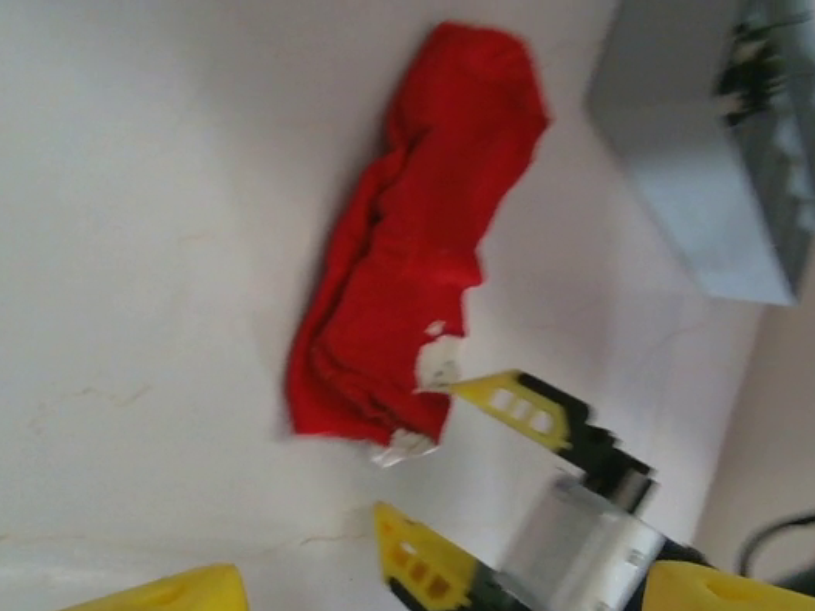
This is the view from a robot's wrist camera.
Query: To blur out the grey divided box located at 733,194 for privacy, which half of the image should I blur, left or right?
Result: right
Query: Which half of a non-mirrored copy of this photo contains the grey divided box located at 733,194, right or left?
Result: right
